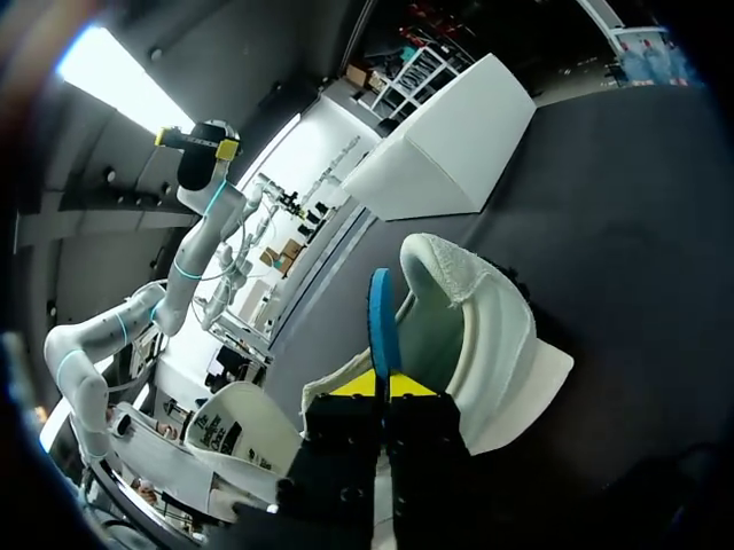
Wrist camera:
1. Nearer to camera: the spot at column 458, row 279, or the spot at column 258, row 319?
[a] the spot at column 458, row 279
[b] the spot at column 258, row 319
[a] the spot at column 458, row 279
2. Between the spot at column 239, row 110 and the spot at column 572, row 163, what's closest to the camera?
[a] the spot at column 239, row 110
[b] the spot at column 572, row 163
[b] the spot at column 572, row 163
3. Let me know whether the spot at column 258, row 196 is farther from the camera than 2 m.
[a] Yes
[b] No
[b] No
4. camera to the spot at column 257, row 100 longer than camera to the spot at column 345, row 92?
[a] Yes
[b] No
[b] No
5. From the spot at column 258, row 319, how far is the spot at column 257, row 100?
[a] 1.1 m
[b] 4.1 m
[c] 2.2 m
[b] 4.1 m
